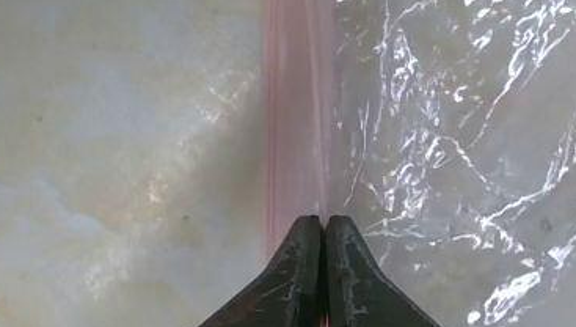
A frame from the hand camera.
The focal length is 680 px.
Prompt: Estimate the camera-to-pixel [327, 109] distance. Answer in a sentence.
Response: The z-distance from the camera to pixel [327, 109] is 15.4 cm.

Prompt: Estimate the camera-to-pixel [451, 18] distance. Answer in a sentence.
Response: The z-distance from the camera to pixel [451, 18] is 15.0 cm.

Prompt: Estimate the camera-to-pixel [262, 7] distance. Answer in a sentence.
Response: The z-distance from the camera to pixel [262, 7] is 15.1 cm.

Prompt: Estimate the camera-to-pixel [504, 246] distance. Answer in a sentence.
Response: The z-distance from the camera to pixel [504, 246] is 15.9 cm.

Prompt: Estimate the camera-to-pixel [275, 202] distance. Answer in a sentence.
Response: The z-distance from the camera to pixel [275, 202] is 15.9 cm.

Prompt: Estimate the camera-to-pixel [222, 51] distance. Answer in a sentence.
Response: The z-distance from the camera to pixel [222, 51] is 15.3 cm.

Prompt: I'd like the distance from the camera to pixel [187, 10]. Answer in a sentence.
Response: The distance from the camera to pixel [187, 10] is 15.2 cm.

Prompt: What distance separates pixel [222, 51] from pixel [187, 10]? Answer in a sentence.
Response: In the real scene, pixel [222, 51] and pixel [187, 10] are separated by 1.2 cm, point to point.

